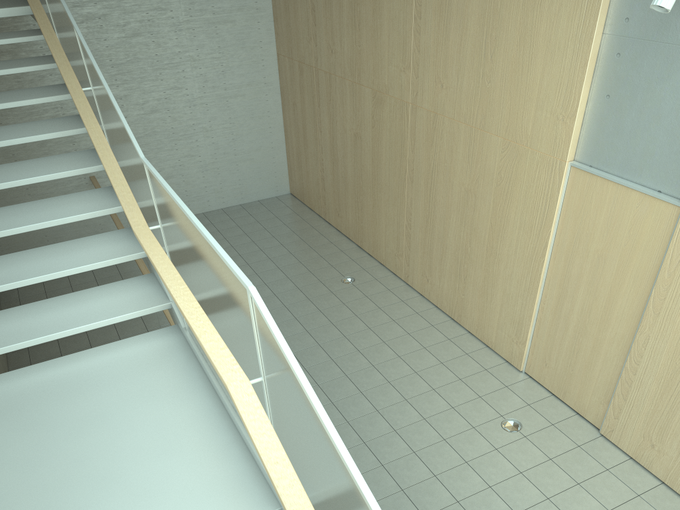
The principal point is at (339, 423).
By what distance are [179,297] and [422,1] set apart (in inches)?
182

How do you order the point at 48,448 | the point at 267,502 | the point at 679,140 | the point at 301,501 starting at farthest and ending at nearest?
the point at 679,140
the point at 48,448
the point at 267,502
the point at 301,501

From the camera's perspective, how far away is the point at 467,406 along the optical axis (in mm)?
5392

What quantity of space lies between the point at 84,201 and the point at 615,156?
390 cm

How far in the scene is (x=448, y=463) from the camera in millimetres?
4856

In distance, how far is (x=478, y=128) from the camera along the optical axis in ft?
16.8

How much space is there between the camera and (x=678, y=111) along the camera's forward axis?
358 centimetres

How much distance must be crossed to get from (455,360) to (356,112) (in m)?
3.42

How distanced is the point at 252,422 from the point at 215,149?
823 centimetres

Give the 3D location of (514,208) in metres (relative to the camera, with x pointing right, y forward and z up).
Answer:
(1.57, 5.05, 1.93)

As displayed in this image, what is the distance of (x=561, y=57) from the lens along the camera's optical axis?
4.12 m

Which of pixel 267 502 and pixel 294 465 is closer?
pixel 294 465

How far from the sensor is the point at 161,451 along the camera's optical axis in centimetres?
283

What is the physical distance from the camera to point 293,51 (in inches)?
308

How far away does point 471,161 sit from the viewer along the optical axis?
5355 millimetres

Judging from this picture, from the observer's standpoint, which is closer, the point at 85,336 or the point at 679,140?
the point at 679,140

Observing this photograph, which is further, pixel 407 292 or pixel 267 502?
pixel 407 292

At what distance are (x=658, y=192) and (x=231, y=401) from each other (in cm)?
324

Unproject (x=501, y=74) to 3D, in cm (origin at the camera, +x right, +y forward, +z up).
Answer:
(134, 467, 289)

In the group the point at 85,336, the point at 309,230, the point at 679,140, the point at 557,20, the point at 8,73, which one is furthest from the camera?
the point at 309,230

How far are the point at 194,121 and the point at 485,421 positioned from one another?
6.48 meters

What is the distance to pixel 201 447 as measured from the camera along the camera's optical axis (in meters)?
2.84

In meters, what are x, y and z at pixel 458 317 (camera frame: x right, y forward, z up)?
(1.35, 6.41, 1.21)
